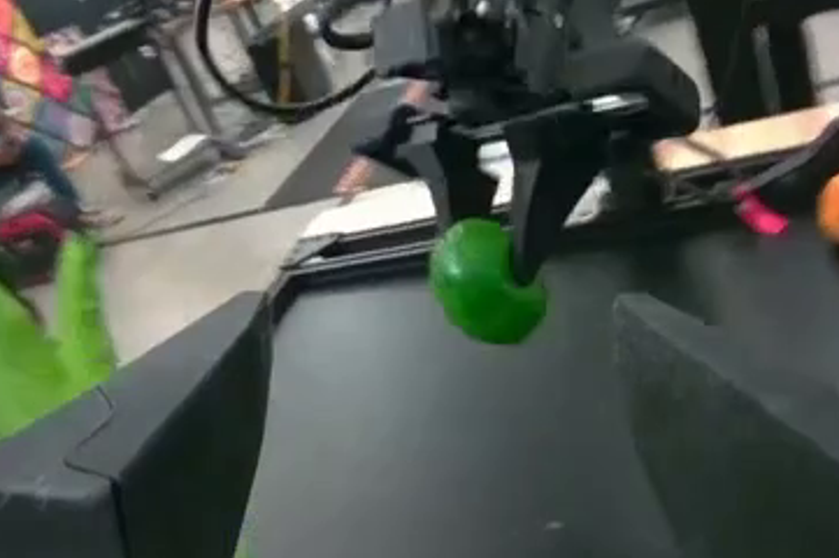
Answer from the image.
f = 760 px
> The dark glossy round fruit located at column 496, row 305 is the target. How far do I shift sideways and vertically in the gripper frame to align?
The gripper should go 5 cm right and 12 cm down.
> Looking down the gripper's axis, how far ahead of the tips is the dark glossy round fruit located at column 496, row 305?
Close to 23 cm.
